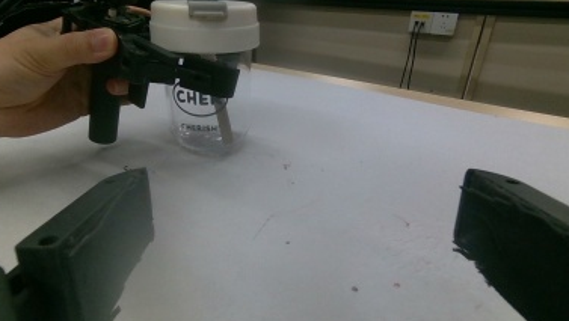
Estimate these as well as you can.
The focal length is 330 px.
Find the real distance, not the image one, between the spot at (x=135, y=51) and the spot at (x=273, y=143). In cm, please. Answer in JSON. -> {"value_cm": 14.4}
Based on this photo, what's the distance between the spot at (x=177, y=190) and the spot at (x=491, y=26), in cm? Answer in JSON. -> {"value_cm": 139.6}
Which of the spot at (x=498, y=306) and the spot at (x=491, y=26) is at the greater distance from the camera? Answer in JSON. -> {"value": "spot at (x=491, y=26)"}
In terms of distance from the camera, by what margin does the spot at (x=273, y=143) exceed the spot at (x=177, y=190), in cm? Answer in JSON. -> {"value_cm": 6.5}
